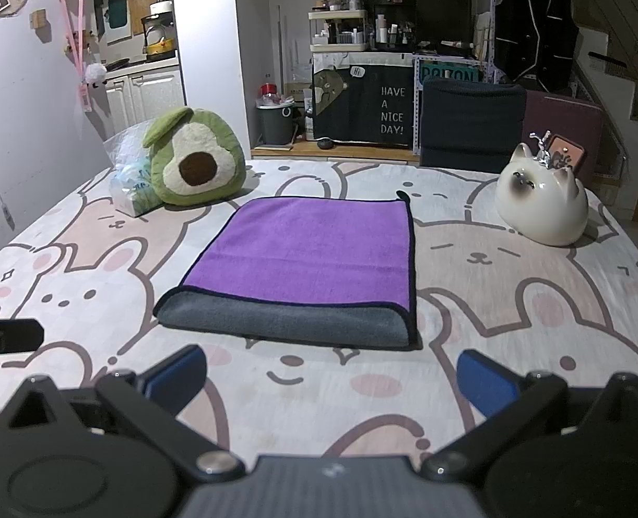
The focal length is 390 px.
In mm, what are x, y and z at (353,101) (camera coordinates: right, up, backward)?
(202, 941, -2189)

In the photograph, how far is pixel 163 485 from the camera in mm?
48

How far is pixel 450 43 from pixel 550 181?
6.624ft

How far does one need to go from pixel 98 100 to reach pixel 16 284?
3.107ft

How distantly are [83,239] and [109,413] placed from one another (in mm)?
668

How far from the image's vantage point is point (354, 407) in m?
0.334

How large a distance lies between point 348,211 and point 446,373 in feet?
1.108

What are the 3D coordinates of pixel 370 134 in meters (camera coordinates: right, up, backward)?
(0.310, 0.762, -2.276)

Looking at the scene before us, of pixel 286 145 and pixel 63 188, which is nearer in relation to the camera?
pixel 63 188

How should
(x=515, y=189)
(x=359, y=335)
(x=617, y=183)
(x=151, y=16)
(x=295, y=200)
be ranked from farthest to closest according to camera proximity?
(x=151, y=16)
(x=617, y=183)
(x=295, y=200)
(x=515, y=189)
(x=359, y=335)

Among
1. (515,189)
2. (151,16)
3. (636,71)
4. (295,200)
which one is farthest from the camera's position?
(151,16)

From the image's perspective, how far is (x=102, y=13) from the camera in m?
2.454

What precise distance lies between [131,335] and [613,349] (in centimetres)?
56.9

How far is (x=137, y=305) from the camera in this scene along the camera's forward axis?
0.465m

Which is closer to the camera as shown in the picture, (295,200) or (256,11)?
(295,200)

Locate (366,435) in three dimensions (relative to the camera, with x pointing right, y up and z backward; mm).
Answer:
(40, -152, -309)

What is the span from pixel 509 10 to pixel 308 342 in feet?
6.667

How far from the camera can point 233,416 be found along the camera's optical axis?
331 mm

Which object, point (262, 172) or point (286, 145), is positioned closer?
point (262, 172)

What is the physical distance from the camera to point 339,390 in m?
0.351

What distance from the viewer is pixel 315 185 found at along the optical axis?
2.370 ft

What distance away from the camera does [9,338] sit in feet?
0.507

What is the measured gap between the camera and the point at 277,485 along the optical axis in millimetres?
51
